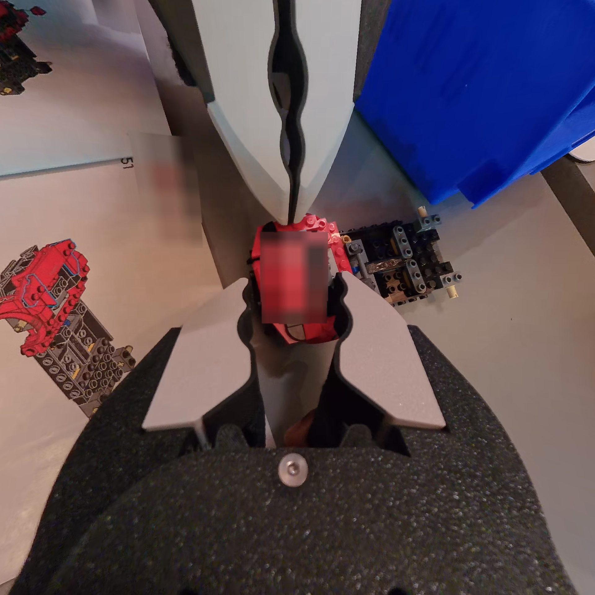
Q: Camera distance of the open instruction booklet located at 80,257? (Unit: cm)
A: 13.2 centimetres
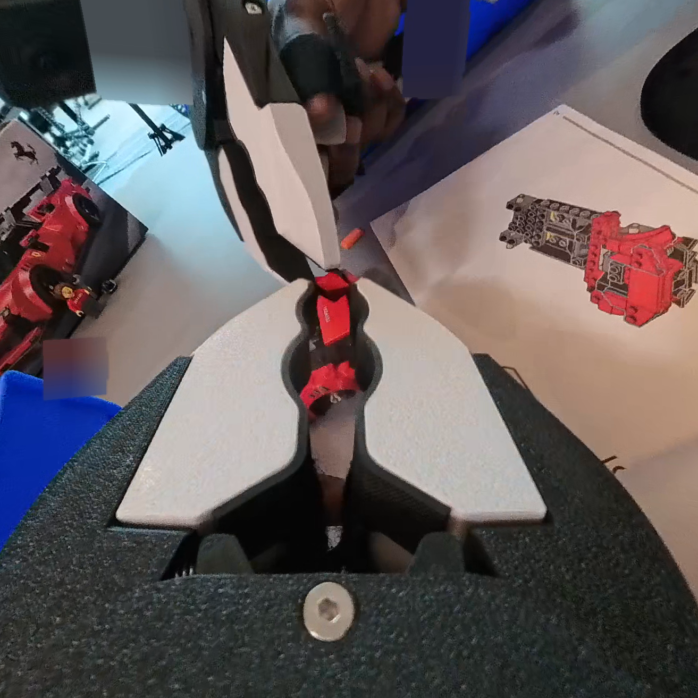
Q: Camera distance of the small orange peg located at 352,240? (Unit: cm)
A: 26.6 centimetres
